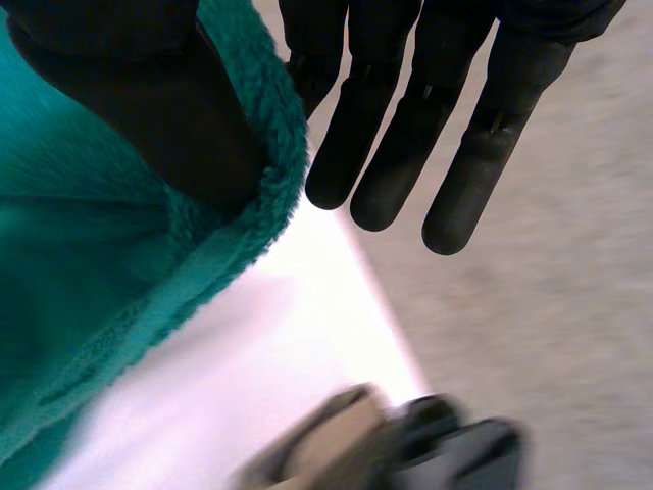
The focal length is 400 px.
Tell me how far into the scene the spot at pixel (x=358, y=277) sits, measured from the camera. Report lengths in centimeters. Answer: 64.6 cm
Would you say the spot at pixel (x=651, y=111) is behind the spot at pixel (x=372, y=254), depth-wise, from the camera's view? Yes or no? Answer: No
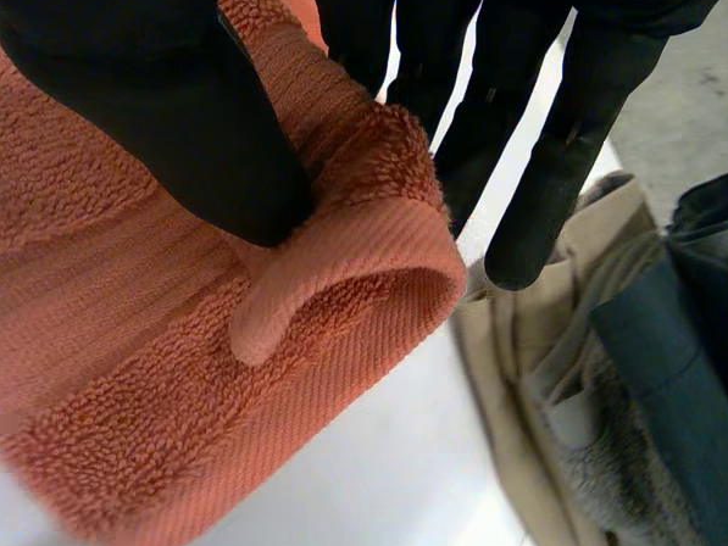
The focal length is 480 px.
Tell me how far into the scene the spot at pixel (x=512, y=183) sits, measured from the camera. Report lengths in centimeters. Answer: 34.0 cm
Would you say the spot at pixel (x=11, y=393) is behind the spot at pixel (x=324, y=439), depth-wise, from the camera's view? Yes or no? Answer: No
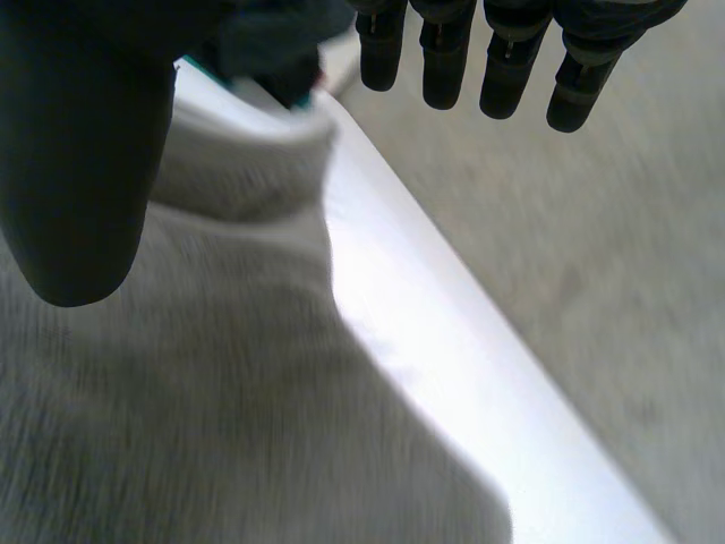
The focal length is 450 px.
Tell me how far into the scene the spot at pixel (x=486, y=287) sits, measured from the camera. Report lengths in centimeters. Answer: 69.5 cm
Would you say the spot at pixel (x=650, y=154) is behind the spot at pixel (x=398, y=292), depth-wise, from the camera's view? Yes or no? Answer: Yes
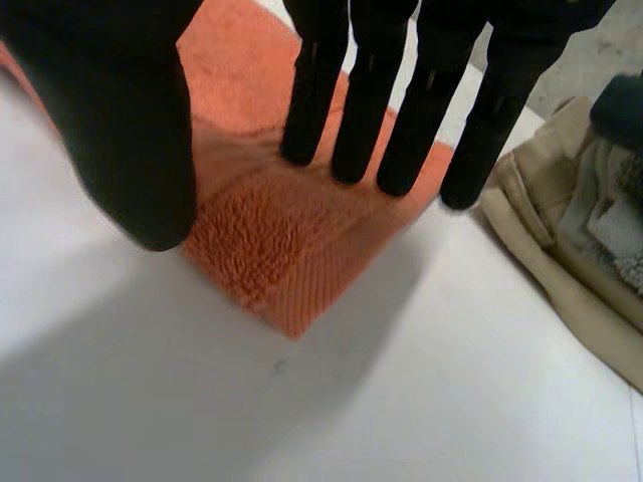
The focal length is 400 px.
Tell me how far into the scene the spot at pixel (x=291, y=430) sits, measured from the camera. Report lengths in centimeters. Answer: 10.6 cm
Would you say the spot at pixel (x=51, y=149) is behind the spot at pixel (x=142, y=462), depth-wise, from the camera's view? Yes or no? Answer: Yes
